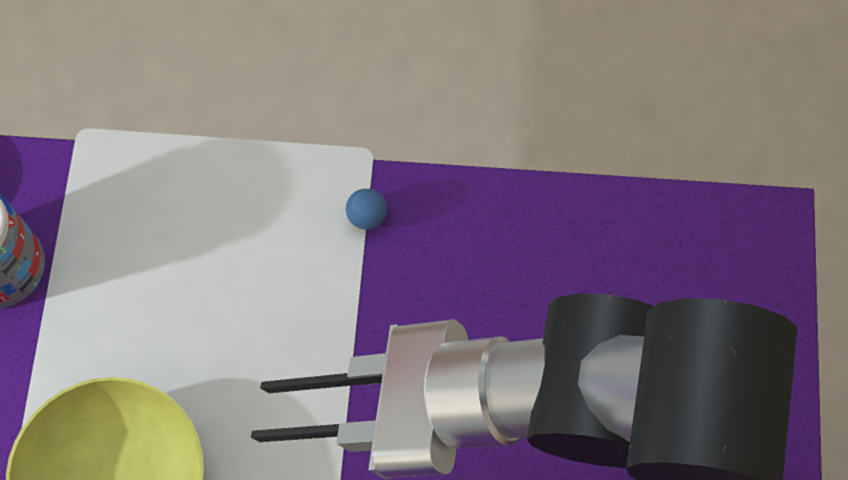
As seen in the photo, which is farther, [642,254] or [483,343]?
[642,254]

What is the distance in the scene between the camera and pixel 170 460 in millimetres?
1217

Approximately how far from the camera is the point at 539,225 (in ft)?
4.274

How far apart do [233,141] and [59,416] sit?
319mm

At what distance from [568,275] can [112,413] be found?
0.447 metres

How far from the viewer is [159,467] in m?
1.219

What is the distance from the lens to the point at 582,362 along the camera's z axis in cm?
84.3

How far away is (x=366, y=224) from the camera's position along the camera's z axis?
4.182 ft

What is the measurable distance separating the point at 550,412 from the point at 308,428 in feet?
0.723

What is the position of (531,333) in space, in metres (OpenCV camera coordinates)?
(0.102, 0.089, 1.265)

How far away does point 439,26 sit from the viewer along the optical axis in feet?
7.792

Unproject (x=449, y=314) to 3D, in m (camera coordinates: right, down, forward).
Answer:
(0.024, 0.071, 1.273)

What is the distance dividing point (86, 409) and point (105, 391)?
2.7 cm

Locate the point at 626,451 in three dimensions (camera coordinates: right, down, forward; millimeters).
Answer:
(128, 134, 845)

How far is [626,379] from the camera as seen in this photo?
2.579ft

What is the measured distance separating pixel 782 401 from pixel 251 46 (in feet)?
5.787

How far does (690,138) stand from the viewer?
2.297 m

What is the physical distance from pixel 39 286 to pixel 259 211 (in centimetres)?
22.2

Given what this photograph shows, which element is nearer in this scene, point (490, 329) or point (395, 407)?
point (395, 407)

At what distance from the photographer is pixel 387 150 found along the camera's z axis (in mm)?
2294

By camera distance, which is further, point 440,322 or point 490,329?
point 490,329
